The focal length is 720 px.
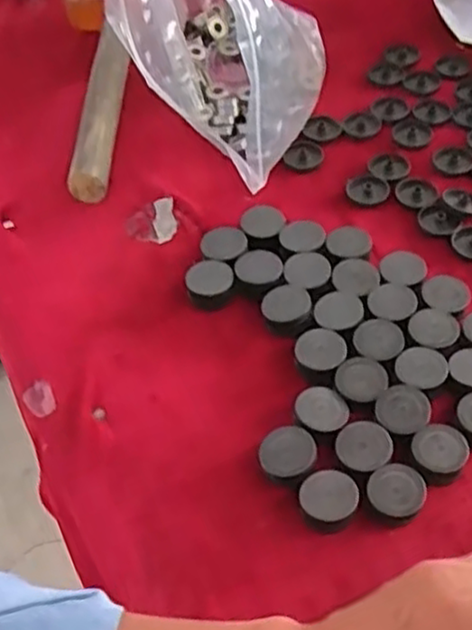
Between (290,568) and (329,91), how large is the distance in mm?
449

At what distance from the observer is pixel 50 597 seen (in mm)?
331

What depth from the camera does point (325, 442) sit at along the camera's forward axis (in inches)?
16.56

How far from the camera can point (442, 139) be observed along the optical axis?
0.608 meters

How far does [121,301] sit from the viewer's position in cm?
51.7

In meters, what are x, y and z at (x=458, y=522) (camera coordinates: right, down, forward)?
(0.128, 0.119, 0.393)

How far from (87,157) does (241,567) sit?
1.147 feet

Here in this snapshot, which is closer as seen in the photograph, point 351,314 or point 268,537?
point 268,537

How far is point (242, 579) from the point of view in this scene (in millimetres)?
382

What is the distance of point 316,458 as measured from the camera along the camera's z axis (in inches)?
16.16

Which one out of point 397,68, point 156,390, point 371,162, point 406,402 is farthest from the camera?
point 397,68

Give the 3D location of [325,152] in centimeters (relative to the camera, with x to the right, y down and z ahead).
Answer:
(7.5, -13.1, 61.0)

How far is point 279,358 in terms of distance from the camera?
473 mm

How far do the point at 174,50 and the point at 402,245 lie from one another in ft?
0.802

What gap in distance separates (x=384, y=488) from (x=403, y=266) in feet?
0.585

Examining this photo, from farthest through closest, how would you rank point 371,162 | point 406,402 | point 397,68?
point 397,68 → point 371,162 → point 406,402

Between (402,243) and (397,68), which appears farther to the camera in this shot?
(397,68)

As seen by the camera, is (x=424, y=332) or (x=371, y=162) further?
(x=371, y=162)

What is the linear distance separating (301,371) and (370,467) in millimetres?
86

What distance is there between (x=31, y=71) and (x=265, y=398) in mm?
554

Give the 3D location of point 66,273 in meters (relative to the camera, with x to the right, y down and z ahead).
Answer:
(-0.119, -0.027, 0.543)

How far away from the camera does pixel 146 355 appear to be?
0.492 meters

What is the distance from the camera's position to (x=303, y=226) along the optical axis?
533mm
